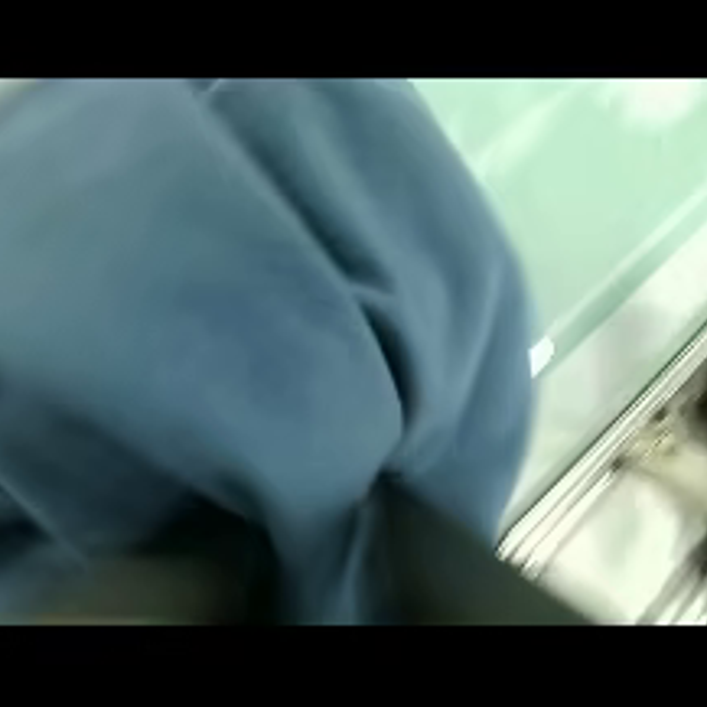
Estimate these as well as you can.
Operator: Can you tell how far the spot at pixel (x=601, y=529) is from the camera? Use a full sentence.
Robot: From the lens, the spot at pixel (x=601, y=529) is about 45.9 cm away.
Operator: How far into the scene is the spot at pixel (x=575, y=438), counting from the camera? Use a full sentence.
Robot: The photo places the spot at pixel (x=575, y=438) at a depth of 45.1 cm.
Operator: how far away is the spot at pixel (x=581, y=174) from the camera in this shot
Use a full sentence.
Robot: The spot at pixel (x=581, y=174) appears at a camera distance of 46.5 cm.
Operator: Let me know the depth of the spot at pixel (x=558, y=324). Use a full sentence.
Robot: In camera coordinates, the spot at pixel (x=558, y=324) has a depth of 44.5 cm.
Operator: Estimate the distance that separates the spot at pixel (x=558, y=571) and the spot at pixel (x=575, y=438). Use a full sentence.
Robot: The 3D distance between the spot at pixel (x=558, y=571) and the spot at pixel (x=575, y=438) comes to 7.5 cm.
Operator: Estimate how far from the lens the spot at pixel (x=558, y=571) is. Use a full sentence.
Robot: The spot at pixel (x=558, y=571) is at a depth of 44.0 cm.
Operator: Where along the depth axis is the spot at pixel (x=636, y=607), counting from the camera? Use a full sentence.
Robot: Looking through the camera, the spot at pixel (x=636, y=607) is about 47.7 cm away.
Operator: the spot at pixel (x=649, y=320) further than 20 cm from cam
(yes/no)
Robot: Yes.
